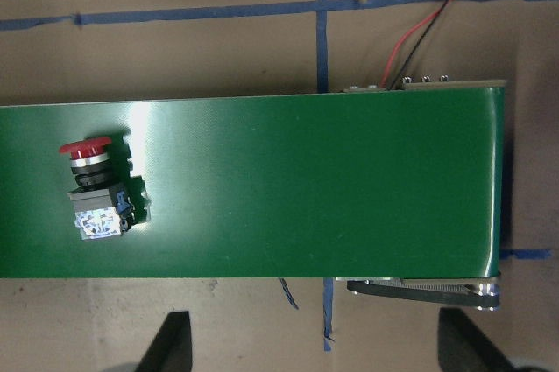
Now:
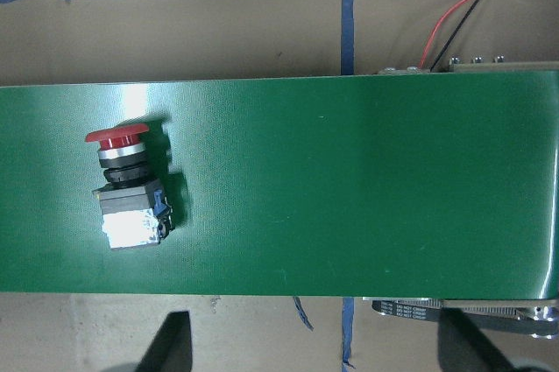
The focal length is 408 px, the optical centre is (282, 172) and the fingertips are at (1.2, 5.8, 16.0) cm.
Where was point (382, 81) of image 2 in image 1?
[344, 98]
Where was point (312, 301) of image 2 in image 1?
[297, 284]
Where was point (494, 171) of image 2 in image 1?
[440, 172]
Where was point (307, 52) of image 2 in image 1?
[287, 69]
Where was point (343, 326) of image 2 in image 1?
[324, 306]
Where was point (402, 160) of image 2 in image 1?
[362, 163]
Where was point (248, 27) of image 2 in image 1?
[236, 48]
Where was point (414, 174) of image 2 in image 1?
[372, 175]
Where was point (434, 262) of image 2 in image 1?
[393, 247]
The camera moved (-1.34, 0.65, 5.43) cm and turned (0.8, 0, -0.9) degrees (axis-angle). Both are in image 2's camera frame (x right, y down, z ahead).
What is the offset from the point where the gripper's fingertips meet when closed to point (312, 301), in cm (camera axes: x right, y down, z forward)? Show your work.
In image 1: (297, 284)
Lens distortion: small
Corrected for the turn = (297, 284) rotated by (-0.8, 0, 0.9) degrees = (295, 290)
Shift in x = 295 − 312 = -17 px
Pixels from centre = 295 − 282 = 13 px
Depth = (focal length × move right − pixels from centre × move ahead) ÷ shift = (408 × (-1.34) − 13 × 5.43) ÷ (-17) = (-546.72 − 70.59) ÷ (-17) = -617.31 ÷ (-17) = 36.3 cm
Right of the camera = (x − centre x) × depth ÷ focal length = (312 − 282) × 36.3 ÷ 408 = 2.7 cm
Down from the camera = (y − centre y) × depth ÷ focal length = (301 − 172) × 36.3 ÷ 408 = 11.5 cm
From the fingertips = (right, down, depth) − fingertips = (2.7, 11.5, 36.3) − (1.2, 5.8, 16.0) = (1.5, 5.7, 20.3) cm
Between the fingers? no
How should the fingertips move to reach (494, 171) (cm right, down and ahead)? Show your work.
In image 1: (440, 172)
Lens distortion: small
Corrected for the turn = (440, 172) rotated by (-0.8, 0, 0.9) degrees = (440, 180)
Shift in x = 440 − 494 = -54 px
Pixels from centre = 440 − 282 = 158 px
Depth = (focal length × move right − pixels from centre × move ahead) ÷ shift = (408 × (-1.34) − 158 × 5.43) ÷ (-54) = (-546.72 − 857.94) ÷ (-54) = -1404.66 ÷ (-54) = 26.0 cm
Right of the camera = (x − centre x) × depth ÷ focal length = (494 − 282) × 26.0 ÷ 408 = 13.5 cm
Down from the camera = (y − centre y) × depth ÷ focal length = (171 − 172) × 26.0 ÷ 408 = -0.1 cm
From the fingertips = (right, down, depth) − fingertips = (13.5, -0.1, 26.0) − (1.2, 5.8, 16.0) = (12.3, -5.9, 10.0) cm
Between the fingers? no
